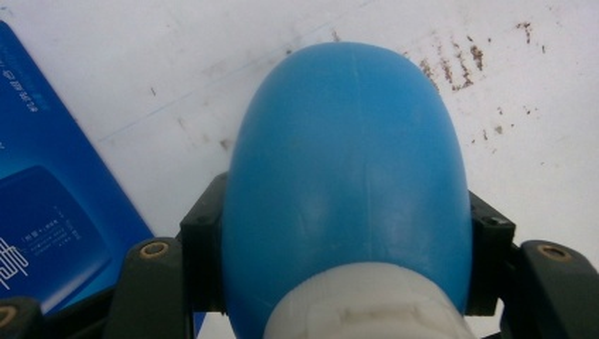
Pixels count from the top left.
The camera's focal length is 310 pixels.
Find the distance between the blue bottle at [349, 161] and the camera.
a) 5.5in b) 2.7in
b) 2.7in
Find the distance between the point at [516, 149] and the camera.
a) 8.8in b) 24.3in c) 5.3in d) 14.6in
a) 8.8in
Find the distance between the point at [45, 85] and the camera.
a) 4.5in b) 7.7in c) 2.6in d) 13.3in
b) 7.7in
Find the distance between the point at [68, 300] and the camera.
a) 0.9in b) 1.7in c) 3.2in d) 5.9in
d) 5.9in
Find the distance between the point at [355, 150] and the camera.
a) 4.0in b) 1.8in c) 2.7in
c) 2.7in
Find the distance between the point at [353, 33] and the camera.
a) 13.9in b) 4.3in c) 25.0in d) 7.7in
d) 7.7in
